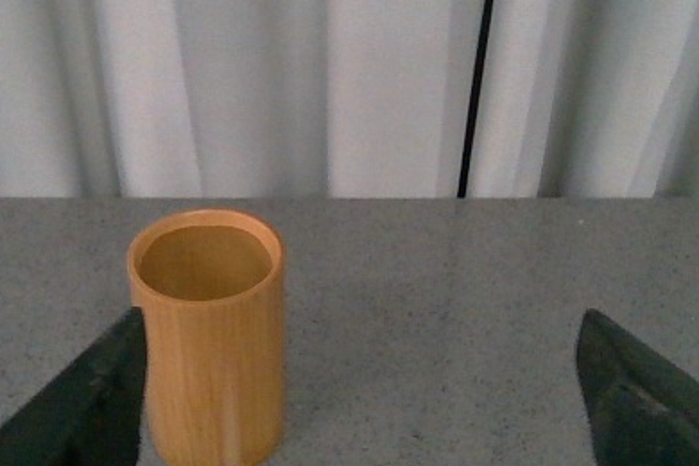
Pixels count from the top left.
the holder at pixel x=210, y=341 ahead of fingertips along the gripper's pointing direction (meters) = 0.176
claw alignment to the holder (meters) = left by 0.047; down by 0.171
